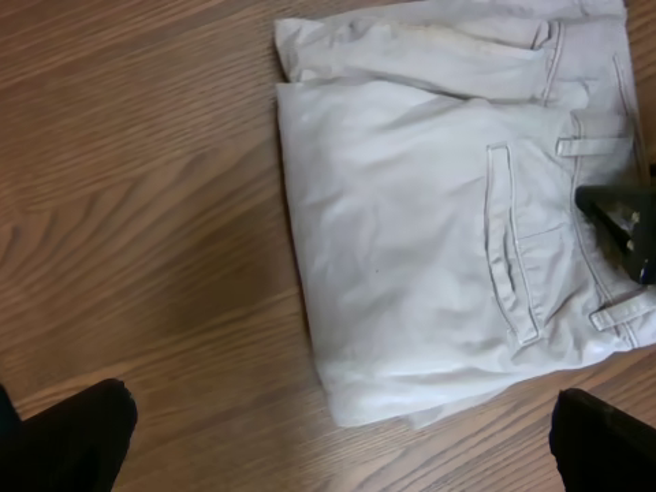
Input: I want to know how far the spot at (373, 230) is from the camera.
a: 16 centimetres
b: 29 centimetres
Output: b
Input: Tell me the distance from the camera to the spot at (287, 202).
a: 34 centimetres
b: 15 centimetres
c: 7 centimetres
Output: a
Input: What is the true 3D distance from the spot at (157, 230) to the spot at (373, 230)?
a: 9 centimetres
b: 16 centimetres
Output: b
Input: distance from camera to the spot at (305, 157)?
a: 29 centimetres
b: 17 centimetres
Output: a
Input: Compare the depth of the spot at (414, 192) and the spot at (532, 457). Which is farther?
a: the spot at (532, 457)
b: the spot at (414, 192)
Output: a
